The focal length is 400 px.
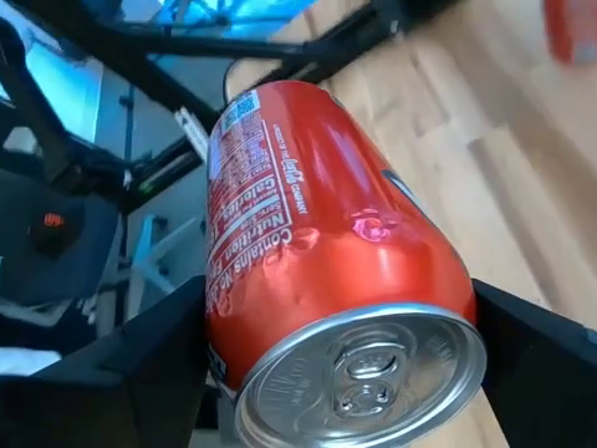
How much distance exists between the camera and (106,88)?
3.431m

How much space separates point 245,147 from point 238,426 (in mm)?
72

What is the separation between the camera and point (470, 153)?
0.431m

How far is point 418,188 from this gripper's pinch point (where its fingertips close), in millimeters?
371

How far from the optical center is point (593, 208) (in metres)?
0.346

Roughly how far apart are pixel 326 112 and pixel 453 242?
324 mm

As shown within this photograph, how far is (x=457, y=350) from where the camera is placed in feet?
0.278

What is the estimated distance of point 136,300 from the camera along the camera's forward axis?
204.2 cm

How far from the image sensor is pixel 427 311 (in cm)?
7.3

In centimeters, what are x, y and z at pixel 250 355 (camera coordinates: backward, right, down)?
(-7.6, -0.9, 2.5)

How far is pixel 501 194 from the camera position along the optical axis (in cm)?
39.8

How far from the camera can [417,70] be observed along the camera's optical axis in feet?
1.687

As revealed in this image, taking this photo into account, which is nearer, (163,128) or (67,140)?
(67,140)

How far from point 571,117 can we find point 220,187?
16.00 inches

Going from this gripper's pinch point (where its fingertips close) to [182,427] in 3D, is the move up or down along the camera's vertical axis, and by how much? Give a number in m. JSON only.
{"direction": "down", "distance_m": 0.023}

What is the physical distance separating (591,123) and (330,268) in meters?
0.414

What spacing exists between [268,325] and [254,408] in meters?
0.020

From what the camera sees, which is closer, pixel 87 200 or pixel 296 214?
pixel 296 214

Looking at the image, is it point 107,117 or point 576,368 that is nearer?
point 576,368

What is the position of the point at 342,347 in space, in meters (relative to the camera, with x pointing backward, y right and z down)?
(-0.077, 0.008, 0.024)

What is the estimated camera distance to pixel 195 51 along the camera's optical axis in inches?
21.22

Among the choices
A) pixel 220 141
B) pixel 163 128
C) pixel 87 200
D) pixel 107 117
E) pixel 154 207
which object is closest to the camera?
pixel 220 141

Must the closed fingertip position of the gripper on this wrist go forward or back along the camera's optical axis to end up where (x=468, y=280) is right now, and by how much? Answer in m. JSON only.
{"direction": "back", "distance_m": 0.022}

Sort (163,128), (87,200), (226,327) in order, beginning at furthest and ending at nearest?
(163,128) > (87,200) > (226,327)

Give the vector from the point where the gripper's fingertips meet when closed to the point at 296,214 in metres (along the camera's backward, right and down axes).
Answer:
(0.022, -0.014, -0.020)

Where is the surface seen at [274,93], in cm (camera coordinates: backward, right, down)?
(-13.8, -0.8, -4.4)

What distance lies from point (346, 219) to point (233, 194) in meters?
0.034
